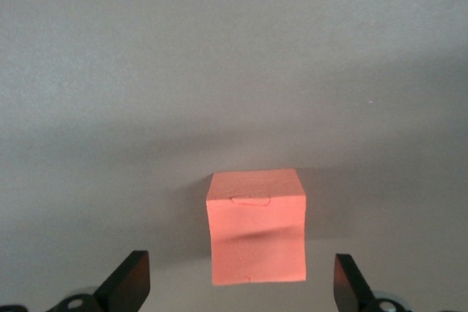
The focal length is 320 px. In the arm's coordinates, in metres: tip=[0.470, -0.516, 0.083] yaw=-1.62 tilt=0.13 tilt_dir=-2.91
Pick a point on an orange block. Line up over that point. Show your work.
Orange block: at (256, 207)
Spot straight below the gripper: (243, 247)
Error right in the picture ≈ 0.009 m
Error up in the picture ≈ 0.025 m
Picture right, in the arm's axes = (cos(yaw), sin(yaw)) = (cos(-1.62), sin(-1.62)) = (-0.049, -0.999)
Picture up, in the arm's axes = (-sin(yaw), cos(yaw)) = (0.999, -0.049)
Move = error right * picture right + error up * picture up = 0.009 * (-0.049, -0.999) + 0.025 * (0.999, -0.049) = (0.025, -0.010) m
New position = tip + move = (0.470, -0.516) + (0.025, -0.010) = (0.495, -0.526) m
Length of the move = sqrt(0.025^2 + (-0.010)^2) = 0.027 m
Lined up before moving (within 0.02 m)? 0.027 >= 0.02, so no
